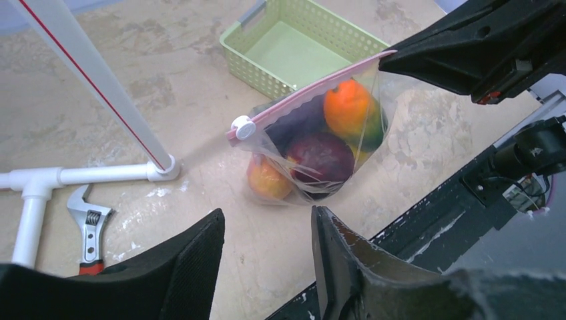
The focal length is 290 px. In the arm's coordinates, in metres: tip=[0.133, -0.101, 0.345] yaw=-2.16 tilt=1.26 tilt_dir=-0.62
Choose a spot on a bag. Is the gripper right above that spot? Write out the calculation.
Bag: pixel (323, 140)
Where the gripper would land: (255, 263)
Offset right in the picture ~ 0.061 m
Offset up in the picture ~ 0.107 m
Picture right, in the arm's axes = (cos(yaw), sin(yaw)) = (cos(-2.16), sin(-2.16)) = (-0.556, -0.831)
Picture up, in the arm's axes = (-sin(yaw), cos(yaw)) = (0.831, -0.556)
Move = offset right * picture right + offset up * picture up = 0.061 * (-0.556, -0.831) + 0.107 * (0.831, -0.556) = (0.055, -0.110) m
Goal = tip + move = (0.133, -0.101) + (0.055, -0.110) = (0.188, -0.211) m
Distance to move = sqrt(0.055**2 + (-0.110)**2) = 0.123 m
Lined up (within 0.02 m)? 0.123 >= 0.02, so no
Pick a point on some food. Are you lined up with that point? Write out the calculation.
Food: pixel (352, 113)
Where the gripper would land: (255, 263)
Offset right in the picture ~ 0.085 m
Offset up in the picture ~ 0.125 m
Picture right, in the arm's axes = (cos(yaw), sin(yaw)) = (cos(-2.16), sin(-2.16)) = (-0.556, -0.831)
Picture up, in the arm's axes = (-sin(yaw), cos(yaw)) = (0.831, -0.556)
Move = offset right * picture right + offset up * picture up = 0.085 * (-0.556, -0.831) + 0.125 * (0.831, -0.556) = (0.057, -0.140) m
Goal = tip + move = (0.133, -0.101) + (0.057, -0.140) = (0.190, -0.241) m
Distance to move = sqrt(0.057**2 + (-0.140)**2) = 0.151 m
Lined up (within 0.02 m)? 0.151 >= 0.02, so no
